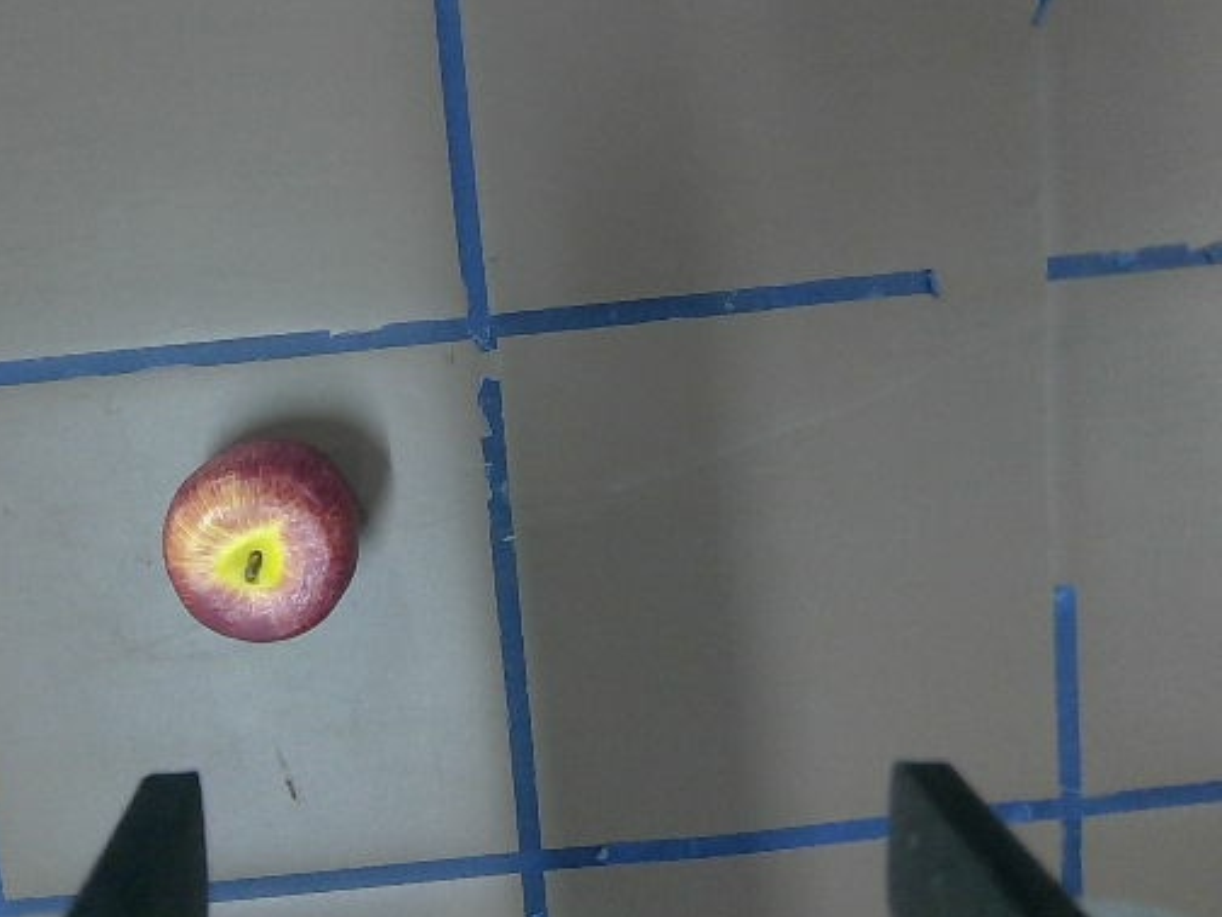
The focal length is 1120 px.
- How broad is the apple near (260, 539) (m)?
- I'd estimate 0.072 meters.
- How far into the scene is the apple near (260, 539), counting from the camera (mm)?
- Approximately 416 millimeters.
